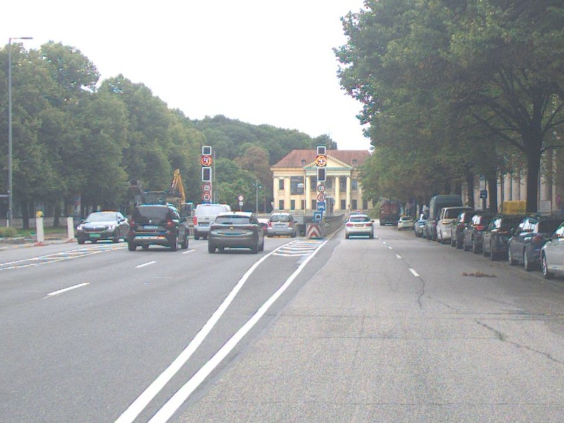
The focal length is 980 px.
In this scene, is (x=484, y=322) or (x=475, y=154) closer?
(x=484, y=322)

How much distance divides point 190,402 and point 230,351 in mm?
2931

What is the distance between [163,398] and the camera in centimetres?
803

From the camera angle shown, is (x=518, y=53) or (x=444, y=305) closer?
(x=444, y=305)

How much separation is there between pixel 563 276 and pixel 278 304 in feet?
31.6

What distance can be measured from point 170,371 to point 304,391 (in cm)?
156

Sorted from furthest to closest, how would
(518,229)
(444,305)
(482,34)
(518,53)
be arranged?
(518,229) → (518,53) → (482,34) → (444,305)

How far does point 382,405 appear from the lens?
7788 mm

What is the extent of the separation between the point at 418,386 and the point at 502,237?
78.4 ft

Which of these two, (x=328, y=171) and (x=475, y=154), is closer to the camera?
(x=475, y=154)

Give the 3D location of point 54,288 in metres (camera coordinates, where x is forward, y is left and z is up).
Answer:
(18.87, 4.20, -1.36)

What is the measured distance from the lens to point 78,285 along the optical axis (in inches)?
782

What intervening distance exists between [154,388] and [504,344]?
4.62m

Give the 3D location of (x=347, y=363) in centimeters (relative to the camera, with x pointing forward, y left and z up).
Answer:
(995, -66, -146)

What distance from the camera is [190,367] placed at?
9.64 metres

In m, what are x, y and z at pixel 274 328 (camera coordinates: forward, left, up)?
(12.87, 0.10, -1.45)

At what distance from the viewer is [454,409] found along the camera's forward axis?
7.55m

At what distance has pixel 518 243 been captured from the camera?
92.1ft

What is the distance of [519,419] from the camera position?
706cm

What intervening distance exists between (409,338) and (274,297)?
5.72 m

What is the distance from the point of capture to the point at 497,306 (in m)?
16.0

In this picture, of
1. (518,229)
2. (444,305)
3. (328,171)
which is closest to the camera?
(444,305)

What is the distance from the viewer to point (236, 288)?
754 inches
